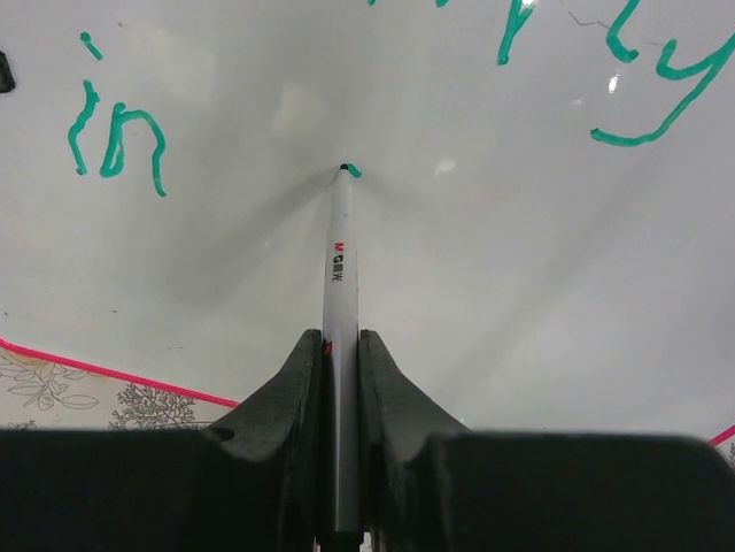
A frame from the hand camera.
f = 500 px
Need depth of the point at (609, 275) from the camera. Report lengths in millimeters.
217 millimeters
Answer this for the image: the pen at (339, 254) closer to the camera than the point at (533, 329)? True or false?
true
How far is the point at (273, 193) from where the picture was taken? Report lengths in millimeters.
196 millimeters
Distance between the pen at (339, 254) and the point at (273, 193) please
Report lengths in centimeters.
5.7 centimeters
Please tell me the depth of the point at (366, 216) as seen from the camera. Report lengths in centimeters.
20.1 centimeters
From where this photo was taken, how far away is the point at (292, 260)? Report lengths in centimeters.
21.8 centimeters
